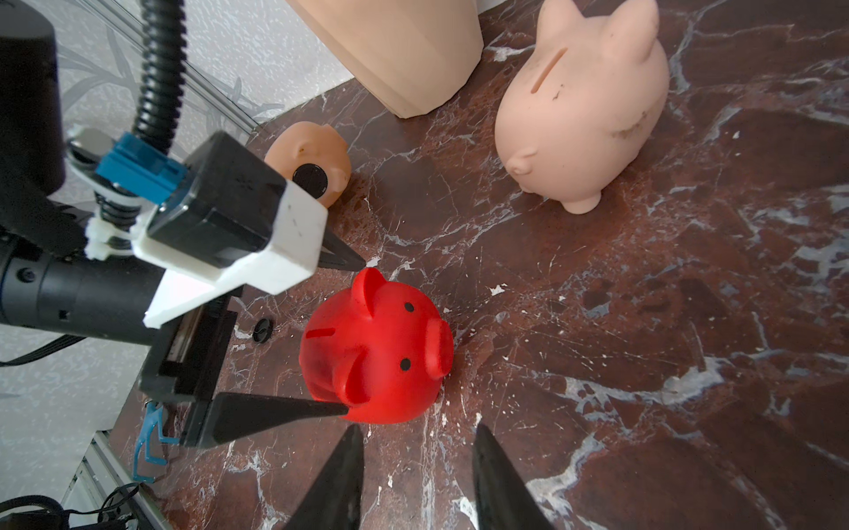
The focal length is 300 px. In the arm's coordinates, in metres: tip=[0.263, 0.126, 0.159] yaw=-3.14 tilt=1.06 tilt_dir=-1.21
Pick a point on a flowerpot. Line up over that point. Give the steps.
Flowerpot: pixel (399, 50)
Spot straight below the gripper: (531, 439)
Offset right in the image ~ -0.055 m
Offset up in the image ~ 0.344 m
Image right, in the arm's axes = (cos(yaw), sin(yaw)) = (cos(-3.14), sin(-3.14)) = (-1.000, -0.002)
Image up, in the arm's axes = (-sin(yaw), cos(yaw)) = (0.002, -1.000)
Move = offset right * image right + offset up * image up = -0.055 * (-1.000, -0.002) + 0.344 * (0.002, -1.000) = (0.056, -0.344) m
Target = tip + move = (0.263, 0.126) + (0.056, -0.344) = (0.319, -0.218) m
Distance to move = sqrt(0.056**2 + (-0.344)**2) = 0.349 m
Lined up before moving (within 0.02 m)? 0.349 >= 0.02, so no
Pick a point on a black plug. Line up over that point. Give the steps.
Black plug: pixel (310, 177)
Spot straight below the gripper: (531, 439)
Offset right in the image ~ -0.216 m
Offset up in the image ~ 0.279 m
Image right, in the arm's axes = (cos(yaw), sin(yaw)) = (cos(-3.14), sin(-3.14)) = (-1.000, -0.002)
Image up, in the arm's axes = (-sin(yaw), cos(yaw)) = (0.002, -1.000)
Move = offset right * image right + offset up * image up = -0.216 * (-1.000, -0.002) + 0.279 * (0.002, -1.000) = (0.217, -0.279) m
Target = tip + move = (0.263, 0.126) + (0.217, -0.279) = (0.480, -0.153) m
Distance to move = sqrt(0.217**2 + (-0.279)**2) = 0.353 m
Lined up before moving (within 0.02 m)? 0.353 >= 0.02, so no
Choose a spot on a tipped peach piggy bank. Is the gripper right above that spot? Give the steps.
Tipped peach piggy bank: pixel (316, 142)
Spot straight below the gripper: (531, 439)
Offset right in the image ~ -0.194 m
Offset up in the image ~ 0.310 m
Image right, in the arm's axes = (cos(yaw), sin(yaw)) = (cos(-3.14), sin(-3.14)) = (-1.000, -0.002)
Image up, in the arm's axes = (-sin(yaw), cos(yaw)) = (0.002, -1.000)
Move = offset right * image right + offset up * image up = -0.194 * (-1.000, -0.002) + 0.310 * (0.002, -1.000) = (0.195, -0.310) m
Target = tip + move = (0.263, 0.126) + (0.195, -0.310) = (0.458, -0.184) m
Distance to move = sqrt(0.195**2 + (-0.310)**2) = 0.366 m
Lined up (within 0.02 m)? 0.366 >= 0.02, so no
